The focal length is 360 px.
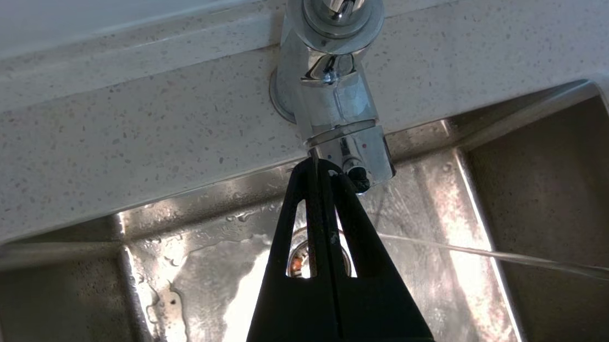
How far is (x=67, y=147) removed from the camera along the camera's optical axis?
0.24 meters

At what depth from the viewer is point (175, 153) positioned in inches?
10.13

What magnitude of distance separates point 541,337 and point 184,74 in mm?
499

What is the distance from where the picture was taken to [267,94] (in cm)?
27.0

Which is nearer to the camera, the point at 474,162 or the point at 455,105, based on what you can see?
the point at 455,105

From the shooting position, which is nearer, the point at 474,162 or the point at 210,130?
the point at 210,130

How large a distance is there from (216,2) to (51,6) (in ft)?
0.35

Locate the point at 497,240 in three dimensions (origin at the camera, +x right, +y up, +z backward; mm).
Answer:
(248, -91, -468)

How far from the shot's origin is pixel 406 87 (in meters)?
0.27

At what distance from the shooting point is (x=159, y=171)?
25.4 cm

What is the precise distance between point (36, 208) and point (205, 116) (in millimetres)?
132

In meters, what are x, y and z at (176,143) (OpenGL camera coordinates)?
(-0.094, 0.020, -0.259)

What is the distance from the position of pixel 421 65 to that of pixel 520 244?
0.939 feet

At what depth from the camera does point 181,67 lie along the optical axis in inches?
10.52

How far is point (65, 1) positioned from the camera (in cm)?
22.4

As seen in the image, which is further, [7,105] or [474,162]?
[474,162]

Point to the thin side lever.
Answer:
(352, 158)

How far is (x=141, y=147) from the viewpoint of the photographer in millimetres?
255
